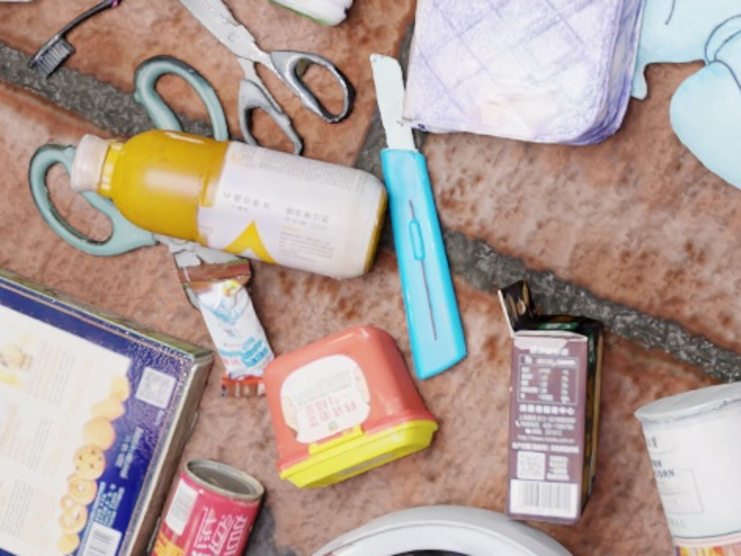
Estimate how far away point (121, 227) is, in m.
0.92
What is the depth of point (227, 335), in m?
0.88
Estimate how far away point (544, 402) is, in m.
0.80
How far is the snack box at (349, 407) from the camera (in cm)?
87.3
